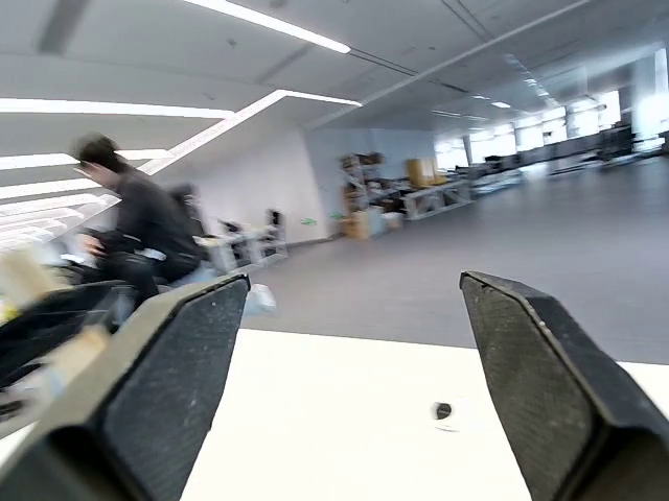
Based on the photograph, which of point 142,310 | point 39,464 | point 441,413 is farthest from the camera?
point 441,413

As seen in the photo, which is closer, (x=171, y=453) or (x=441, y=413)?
(x=171, y=453)

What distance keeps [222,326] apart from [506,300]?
0.070 meters

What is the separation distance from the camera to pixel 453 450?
32.0cm

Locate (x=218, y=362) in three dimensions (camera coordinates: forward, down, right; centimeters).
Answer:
(7.9, 2.4, -3.2)

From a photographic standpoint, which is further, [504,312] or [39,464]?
[504,312]

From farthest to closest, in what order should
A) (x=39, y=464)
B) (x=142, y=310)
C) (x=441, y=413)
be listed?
(x=441, y=413) → (x=142, y=310) → (x=39, y=464)

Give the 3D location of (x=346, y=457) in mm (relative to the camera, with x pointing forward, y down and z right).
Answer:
(344, 208, 1)

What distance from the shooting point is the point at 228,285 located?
8.6cm

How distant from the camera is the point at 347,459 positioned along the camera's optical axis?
0.341 metres

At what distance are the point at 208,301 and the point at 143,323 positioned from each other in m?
0.014

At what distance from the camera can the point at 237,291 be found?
91mm

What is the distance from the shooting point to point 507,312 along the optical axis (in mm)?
73

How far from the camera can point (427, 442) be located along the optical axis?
1.108 ft

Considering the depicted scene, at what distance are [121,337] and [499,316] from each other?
8.2 cm

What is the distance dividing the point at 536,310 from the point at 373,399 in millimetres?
398

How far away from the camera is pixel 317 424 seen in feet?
1.333

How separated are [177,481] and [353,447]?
33.5cm

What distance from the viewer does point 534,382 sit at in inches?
2.51

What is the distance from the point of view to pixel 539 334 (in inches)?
2.44

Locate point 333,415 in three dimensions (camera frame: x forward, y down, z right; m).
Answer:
(0.414, 0.196, -0.015)

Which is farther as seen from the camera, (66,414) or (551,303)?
(551,303)

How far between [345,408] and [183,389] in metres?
0.394
